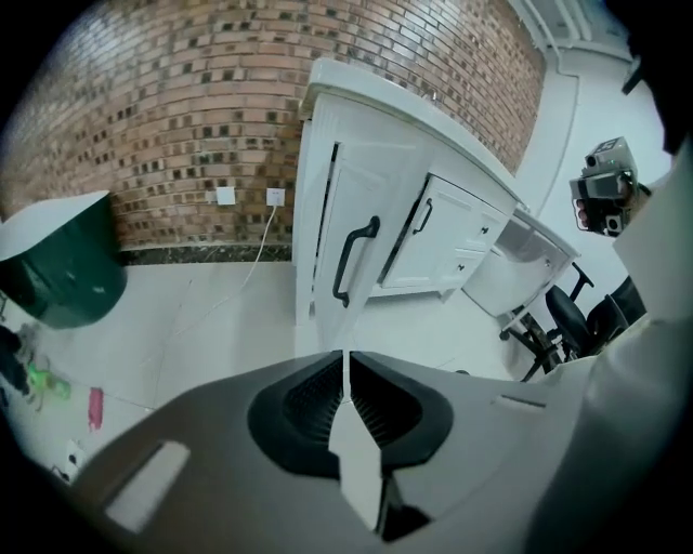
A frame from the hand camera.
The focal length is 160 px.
Prompt: Verify: the spot at (x=270, y=263) has smaller depth from the camera than the spot at (x=419, y=261). Yes or no?
Response: No.

Prompt: how far apart the spot at (x=291, y=305) and the spot at (x=296, y=341)
Give it in mm. Roughly is fine.
Response: Just about 186 mm.

Prompt: From the camera's viewpoint, is the spot at (x=291, y=305) closer in than the spot at (x=478, y=278)? Yes or no?
Response: Yes.

Prompt: Can you tell how far the spot at (x=208, y=176) is from the camera? Give it in mm. Roughly is fine.
Response: The spot at (x=208, y=176) sits about 552 mm away.

Prompt: How far does the spot at (x=269, y=135) lie from the point of view of this shot? Give it in mm. Roughly is fine.
Response: Looks like 534 mm.

Prompt: I want to know how far the spot at (x=296, y=341) is from the camera. Give it in mm. Roughly is fine.
Response: Somewhere near 630 mm.

